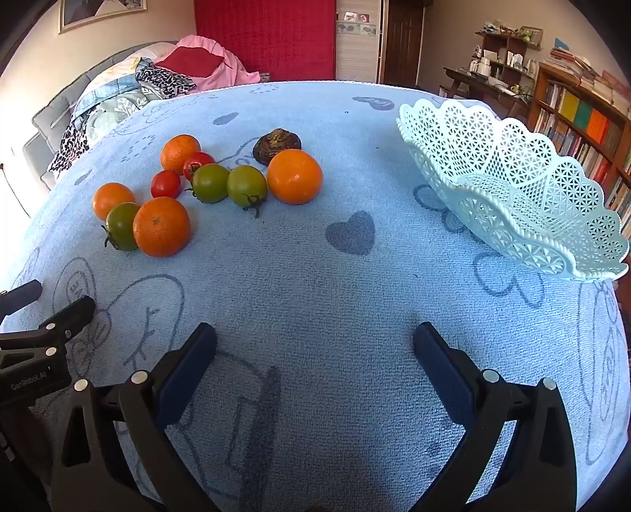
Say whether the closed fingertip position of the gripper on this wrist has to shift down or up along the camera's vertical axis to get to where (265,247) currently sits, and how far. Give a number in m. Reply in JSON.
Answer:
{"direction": "up", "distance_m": 0.043}

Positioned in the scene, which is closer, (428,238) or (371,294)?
(371,294)

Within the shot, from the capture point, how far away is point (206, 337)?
97mm

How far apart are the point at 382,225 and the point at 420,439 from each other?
0.415 feet

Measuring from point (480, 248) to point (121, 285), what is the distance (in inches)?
9.68

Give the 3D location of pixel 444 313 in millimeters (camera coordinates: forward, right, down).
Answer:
(113, 70, 29)

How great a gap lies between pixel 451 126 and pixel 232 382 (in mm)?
267

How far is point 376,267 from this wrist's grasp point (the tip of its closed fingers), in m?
0.047

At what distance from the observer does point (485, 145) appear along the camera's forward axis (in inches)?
7.18

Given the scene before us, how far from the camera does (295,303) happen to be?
0.397ft

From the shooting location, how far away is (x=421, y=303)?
4.65 inches

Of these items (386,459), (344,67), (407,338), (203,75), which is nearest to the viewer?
(386,459)

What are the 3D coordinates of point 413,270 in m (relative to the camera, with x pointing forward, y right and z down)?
(0.131, 0.057, 0.007)

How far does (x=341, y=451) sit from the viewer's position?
78 mm

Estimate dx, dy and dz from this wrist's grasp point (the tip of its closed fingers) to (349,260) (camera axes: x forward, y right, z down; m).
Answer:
(0.007, 0.020, -0.035)

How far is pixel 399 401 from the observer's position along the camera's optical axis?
0.090m

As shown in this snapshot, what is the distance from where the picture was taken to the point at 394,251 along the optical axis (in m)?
0.139

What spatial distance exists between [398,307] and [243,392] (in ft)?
0.283

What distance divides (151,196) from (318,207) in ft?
0.491

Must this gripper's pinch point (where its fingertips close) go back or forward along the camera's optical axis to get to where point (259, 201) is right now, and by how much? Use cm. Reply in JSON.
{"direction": "forward", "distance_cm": 2.9}

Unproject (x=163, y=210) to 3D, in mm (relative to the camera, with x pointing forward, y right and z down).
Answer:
(123, -89, -28)

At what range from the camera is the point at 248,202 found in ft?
0.504

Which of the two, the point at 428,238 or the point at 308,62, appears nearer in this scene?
the point at 428,238

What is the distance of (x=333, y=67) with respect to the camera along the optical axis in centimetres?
223.1

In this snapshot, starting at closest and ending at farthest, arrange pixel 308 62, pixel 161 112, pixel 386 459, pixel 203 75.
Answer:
pixel 386 459, pixel 161 112, pixel 203 75, pixel 308 62

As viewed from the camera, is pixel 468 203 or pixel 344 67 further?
pixel 344 67

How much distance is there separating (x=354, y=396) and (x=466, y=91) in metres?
3.019
